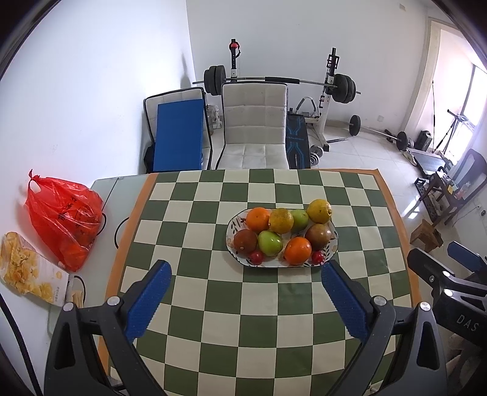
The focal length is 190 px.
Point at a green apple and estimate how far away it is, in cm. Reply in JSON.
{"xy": [269, 242], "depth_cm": 38.9}
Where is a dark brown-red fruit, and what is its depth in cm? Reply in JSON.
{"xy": [246, 238], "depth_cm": 39.3}
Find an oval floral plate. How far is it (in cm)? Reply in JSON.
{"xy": [237, 223], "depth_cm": 46.3}
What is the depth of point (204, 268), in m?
0.413
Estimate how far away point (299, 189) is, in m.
0.545
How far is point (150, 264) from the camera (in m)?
0.416
